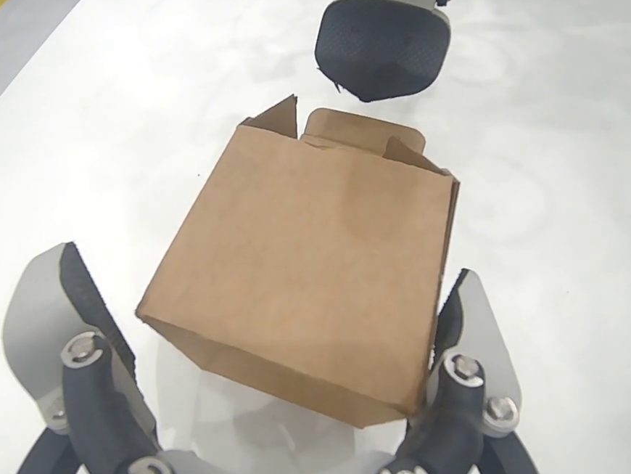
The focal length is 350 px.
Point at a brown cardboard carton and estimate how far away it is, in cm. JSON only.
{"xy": [304, 273], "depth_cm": 9.9}
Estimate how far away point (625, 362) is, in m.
0.160
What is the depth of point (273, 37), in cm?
29.8
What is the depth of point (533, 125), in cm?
24.0
